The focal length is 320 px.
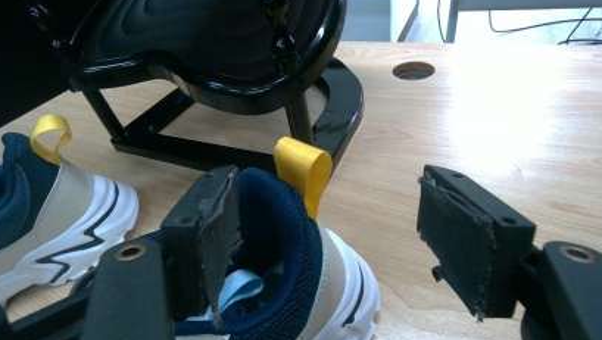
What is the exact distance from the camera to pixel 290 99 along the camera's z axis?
208mm

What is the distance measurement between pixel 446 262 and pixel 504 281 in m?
0.017

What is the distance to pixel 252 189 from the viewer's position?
5.55 inches

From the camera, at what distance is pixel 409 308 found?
18.7 centimetres

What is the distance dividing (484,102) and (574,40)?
1839 mm

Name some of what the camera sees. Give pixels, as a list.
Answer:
- navy-and-cream mesh sneaker (284, 286)

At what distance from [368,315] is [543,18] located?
225.0cm

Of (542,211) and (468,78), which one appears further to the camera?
(468,78)

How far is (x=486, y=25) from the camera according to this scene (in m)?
1.764

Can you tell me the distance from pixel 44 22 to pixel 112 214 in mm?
193

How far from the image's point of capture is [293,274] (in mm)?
124

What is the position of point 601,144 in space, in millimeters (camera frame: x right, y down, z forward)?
(240, -20, 254)

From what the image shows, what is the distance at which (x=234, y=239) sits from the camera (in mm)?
97

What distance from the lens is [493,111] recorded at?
0.308 meters

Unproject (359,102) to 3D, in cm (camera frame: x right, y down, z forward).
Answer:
(6.2, -7.2, 33.8)

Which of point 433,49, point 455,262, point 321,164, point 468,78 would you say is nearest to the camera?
point 455,262

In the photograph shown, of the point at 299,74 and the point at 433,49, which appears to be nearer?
the point at 299,74

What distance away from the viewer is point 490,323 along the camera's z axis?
0.572ft
